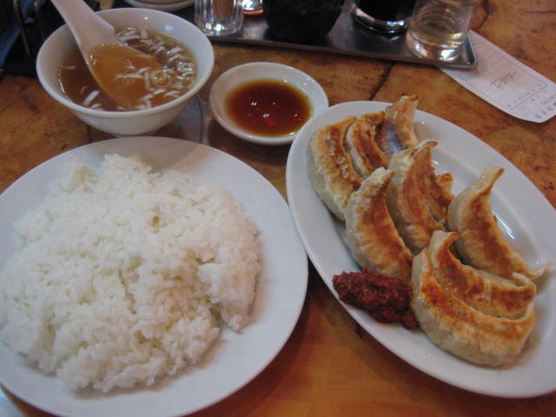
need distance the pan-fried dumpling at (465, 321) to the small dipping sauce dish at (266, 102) 10.4 inches
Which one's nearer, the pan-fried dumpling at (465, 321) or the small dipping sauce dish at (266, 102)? the pan-fried dumpling
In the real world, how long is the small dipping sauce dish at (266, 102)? 4.1 inches
